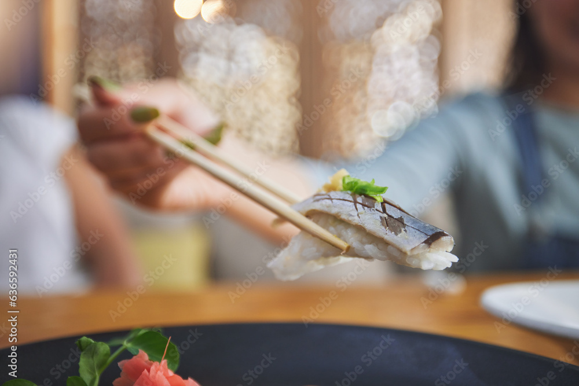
Q1. How far is the green herb garnish near (363, 187) from where the picture was taken? Tell me briefly.
A1. Approximately 25.8 cm.

Q2. Which is nearer in depth, the spot at pixel (104, 112) or the sushi piece? Tell me briefly.
A2. Looks like the sushi piece.

Q3. How distant is the spot at pixel (127, 184) from the sushi piece near (362, 232)? Tell me briefly.
A3. Straight line: 18.5 cm.

